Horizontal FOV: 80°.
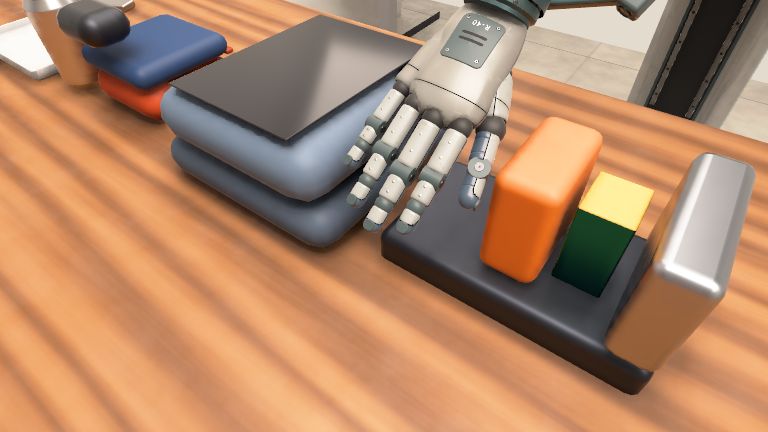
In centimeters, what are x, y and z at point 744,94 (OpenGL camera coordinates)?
(158.8, 53.5, -200.5)

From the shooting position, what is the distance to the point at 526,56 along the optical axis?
2.290 meters

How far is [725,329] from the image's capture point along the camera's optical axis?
1.224 ft

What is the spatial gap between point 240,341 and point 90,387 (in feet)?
0.371

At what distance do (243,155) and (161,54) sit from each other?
266 mm

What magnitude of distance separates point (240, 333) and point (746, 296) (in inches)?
17.13

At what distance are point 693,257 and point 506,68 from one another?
0.172 meters

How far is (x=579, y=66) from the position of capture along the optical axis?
2208mm

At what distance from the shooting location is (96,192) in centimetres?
50.5

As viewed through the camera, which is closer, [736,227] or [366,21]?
[736,227]

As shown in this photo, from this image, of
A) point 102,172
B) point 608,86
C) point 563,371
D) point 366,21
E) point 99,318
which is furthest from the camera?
point 366,21

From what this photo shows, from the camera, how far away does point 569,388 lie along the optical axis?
1.118 ft

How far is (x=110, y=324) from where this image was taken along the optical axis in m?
0.386

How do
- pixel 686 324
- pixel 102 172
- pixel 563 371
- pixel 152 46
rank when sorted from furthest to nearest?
1. pixel 152 46
2. pixel 102 172
3. pixel 563 371
4. pixel 686 324

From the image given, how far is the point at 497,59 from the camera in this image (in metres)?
0.326

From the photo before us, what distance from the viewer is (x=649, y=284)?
10.58 inches

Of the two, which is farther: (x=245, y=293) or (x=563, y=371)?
(x=245, y=293)

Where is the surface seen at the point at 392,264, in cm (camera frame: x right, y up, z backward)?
(0.8, -4.5, -42.7)

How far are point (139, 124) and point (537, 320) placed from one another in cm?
54.3

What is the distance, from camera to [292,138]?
15.17 inches

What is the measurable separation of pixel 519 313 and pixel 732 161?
18.5 cm

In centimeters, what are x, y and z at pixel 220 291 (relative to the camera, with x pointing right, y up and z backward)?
(-14.7, -6.8, -40.8)

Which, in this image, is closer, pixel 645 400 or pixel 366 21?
pixel 645 400
